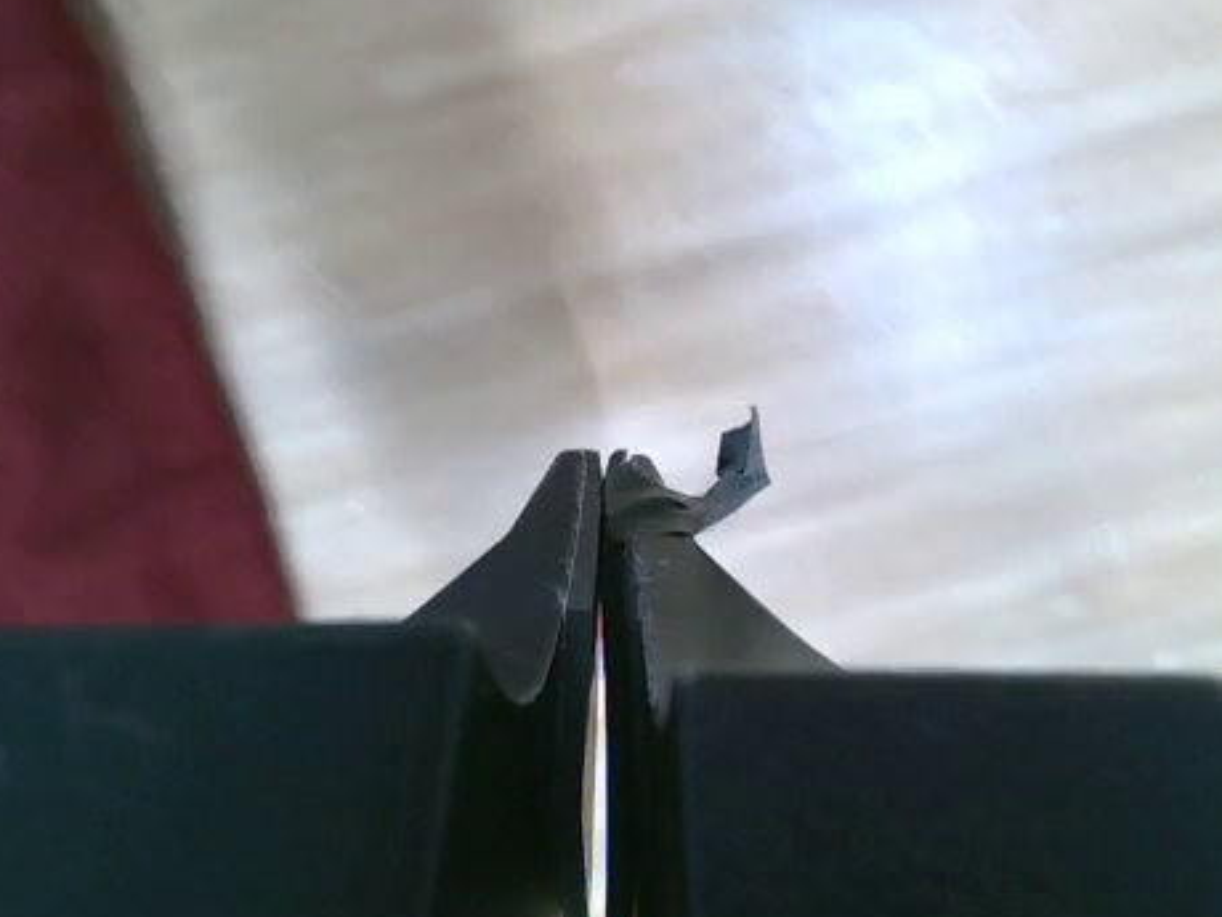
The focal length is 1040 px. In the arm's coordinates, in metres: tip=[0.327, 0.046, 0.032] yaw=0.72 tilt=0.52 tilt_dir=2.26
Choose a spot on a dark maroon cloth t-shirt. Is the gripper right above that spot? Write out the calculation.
Dark maroon cloth t-shirt: pixel (1, 434)
Where the gripper would land: (603, 423)
Offset right in the picture ≈ -0.096 m
Offset up in the picture ≈ 0.000 m
Picture right, in the arm's axes = (cos(yaw), sin(yaw)) = (cos(0.72), sin(0.72)) = (0.752, 0.659)
Picture up, in the arm's axes = (-sin(yaw), cos(yaw)) = (-0.659, 0.752)
Move = offset right · picture right + offset up · picture up = -0.096 · (0.752, 0.659) + 0.000 · (-0.659, 0.752) = (-0.072, -0.063) m
Goal = tip + move = (0.327, 0.046) + (-0.072, -0.063) = (0.255, -0.017) m
Length of the move = √((-0.072)² + (-0.063)²) = 0.096 m
Lined up (within 0.02 m)? 0.096 ≥ 0.02, so no
